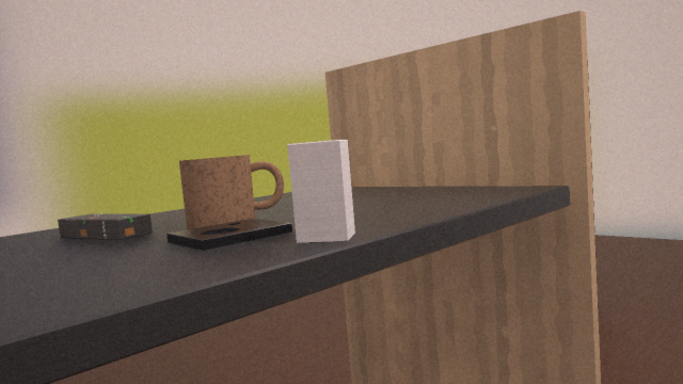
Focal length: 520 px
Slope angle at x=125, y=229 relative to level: 90 degrees
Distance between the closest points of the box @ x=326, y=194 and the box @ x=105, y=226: 22.5 centimetres
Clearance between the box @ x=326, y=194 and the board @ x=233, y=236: 3.7 centimetres
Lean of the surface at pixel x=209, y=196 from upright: 0 degrees
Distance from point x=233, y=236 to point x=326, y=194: 10.3 centimetres
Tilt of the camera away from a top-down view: 85 degrees
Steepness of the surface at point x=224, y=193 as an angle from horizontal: 90 degrees
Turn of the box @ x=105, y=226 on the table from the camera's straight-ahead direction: 58 degrees
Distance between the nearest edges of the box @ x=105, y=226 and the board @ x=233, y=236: 8.2 centimetres
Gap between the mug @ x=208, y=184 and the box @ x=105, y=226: 4.0 centimetres
